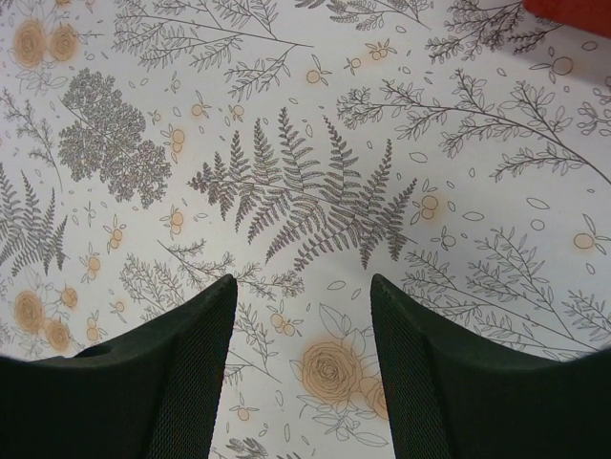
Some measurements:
The difference in camera distance, the point at (566, 278) minus the point at (110, 352), is 12.1 cm.
In terms of distance to the camera, between the printed cover at (285, 143) and the point at (596, 315) the larger belongs to the printed cover at (285, 143).
The point at (76, 182) lies at roughly 31.0 cm from the camera.
The distance between the camera and the point at (146, 270) comes out to 29.0 cm.
The picture puts the point at (258, 379) at a depth of 26.2 cm.
The depth at the point at (168, 45) is 27.0 cm.
The Euclidean distance from the point at (596, 315) to the printed cover at (285, 143) measures 19.7 cm.
The point at (146, 270) and the point at (76, 182) are 10.0 cm apart.
